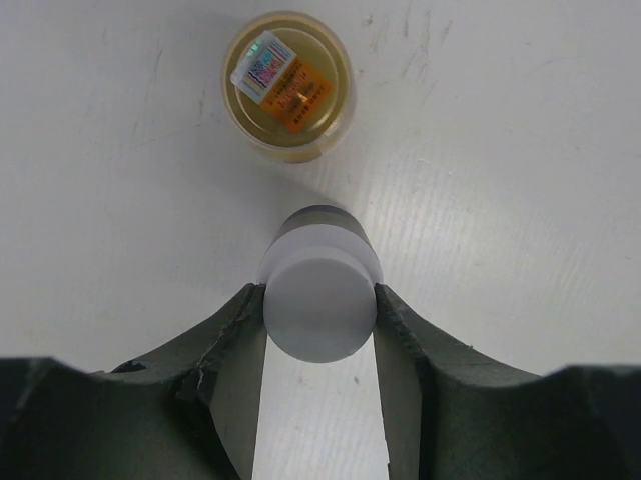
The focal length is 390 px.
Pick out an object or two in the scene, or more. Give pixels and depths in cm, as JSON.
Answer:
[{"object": "white round-capped plastic bottle", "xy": [321, 285], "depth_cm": 12.9}, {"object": "squat amber jar", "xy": [287, 84], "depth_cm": 11.3}]

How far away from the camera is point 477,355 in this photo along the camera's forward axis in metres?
0.082

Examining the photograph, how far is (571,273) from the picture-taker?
0.234 m

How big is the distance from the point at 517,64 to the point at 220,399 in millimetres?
216

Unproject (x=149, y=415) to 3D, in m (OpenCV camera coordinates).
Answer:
(-0.023, 0.023, 0.051)

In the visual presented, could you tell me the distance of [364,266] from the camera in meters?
0.141

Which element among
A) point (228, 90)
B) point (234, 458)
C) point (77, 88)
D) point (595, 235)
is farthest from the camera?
point (595, 235)

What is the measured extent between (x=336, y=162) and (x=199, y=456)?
167mm

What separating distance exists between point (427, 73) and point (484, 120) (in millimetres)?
40

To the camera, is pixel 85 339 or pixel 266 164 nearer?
pixel 266 164

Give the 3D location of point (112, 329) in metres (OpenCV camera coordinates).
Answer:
(-0.124, 0.051, 0.232)

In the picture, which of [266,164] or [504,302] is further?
[504,302]

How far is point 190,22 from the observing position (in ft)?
0.635

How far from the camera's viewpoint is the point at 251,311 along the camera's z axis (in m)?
0.111

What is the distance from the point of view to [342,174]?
8.45 inches

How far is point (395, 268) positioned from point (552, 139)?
0.367 ft

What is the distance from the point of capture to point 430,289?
0.233 metres

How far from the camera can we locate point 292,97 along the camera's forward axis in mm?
114
